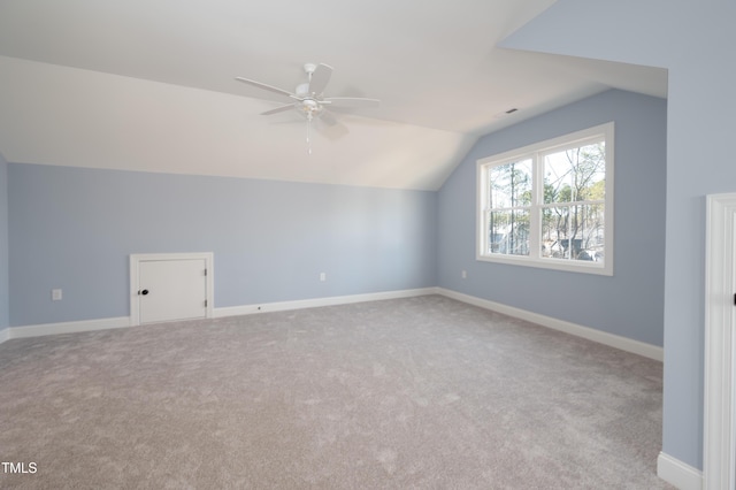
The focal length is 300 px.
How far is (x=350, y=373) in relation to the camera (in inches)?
103

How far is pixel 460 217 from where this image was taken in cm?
534

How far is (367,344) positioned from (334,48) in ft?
9.18

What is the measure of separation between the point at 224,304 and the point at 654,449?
454cm

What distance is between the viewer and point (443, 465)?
5.18 feet

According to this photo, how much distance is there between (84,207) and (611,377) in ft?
19.0

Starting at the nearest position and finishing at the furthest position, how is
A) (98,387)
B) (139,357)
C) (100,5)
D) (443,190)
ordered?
(100,5), (98,387), (139,357), (443,190)

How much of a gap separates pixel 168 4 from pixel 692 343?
3.48m

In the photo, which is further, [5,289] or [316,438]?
[5,289]

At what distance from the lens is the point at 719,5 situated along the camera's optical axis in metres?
1.33

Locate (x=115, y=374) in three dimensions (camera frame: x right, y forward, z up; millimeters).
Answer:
(-2146, 2590, -1100)

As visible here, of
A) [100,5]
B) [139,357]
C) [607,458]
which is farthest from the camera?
[139,357]

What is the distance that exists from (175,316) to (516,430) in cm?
419

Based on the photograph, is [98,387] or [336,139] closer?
[98,387]

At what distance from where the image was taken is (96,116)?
10.5 ft

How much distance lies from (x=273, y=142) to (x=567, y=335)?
170 inches

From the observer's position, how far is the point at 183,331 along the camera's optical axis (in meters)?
3.71

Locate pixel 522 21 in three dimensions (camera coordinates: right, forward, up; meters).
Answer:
(1.08, 2.12, 1.56)

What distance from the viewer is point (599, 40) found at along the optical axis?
68.1 inches

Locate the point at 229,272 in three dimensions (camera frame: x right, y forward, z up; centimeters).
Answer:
(-200, 440, -39)

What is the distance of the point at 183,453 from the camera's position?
65.4 inches

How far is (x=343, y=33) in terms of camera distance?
2256 millimetres
